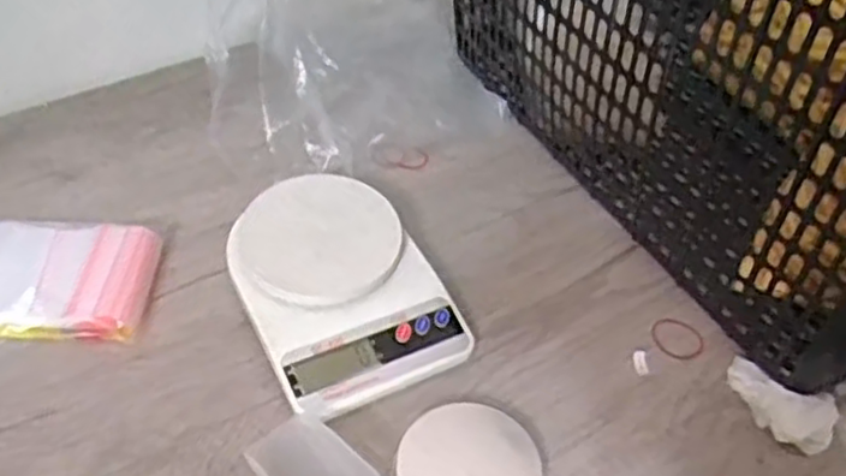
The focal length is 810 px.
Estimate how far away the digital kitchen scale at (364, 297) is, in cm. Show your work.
Opposite edges: (292, 177), (392, 393)
Physical size ≈ 16.4 cm
Size in the image = √((392 - 292)² + (393 - 177)²) = 238 px
Depth = focal length · physical size / size in the image = 810 · 16.4 / 238 = 55.8 cm
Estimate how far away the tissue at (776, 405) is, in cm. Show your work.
Opposite edges: (727, 377), (836, 422)
Physical size ≈ 7.8 cm
Size in the image = √((836 - 727)² + (422 - 377)²) = 118 px
Depth = focal length · physical size / size in the image = 810 · 7.8 / 118 = 53.5 cm
